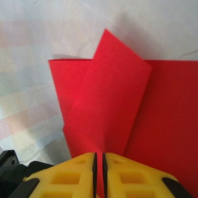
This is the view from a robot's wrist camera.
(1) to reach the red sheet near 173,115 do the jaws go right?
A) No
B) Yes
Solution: B) Yes
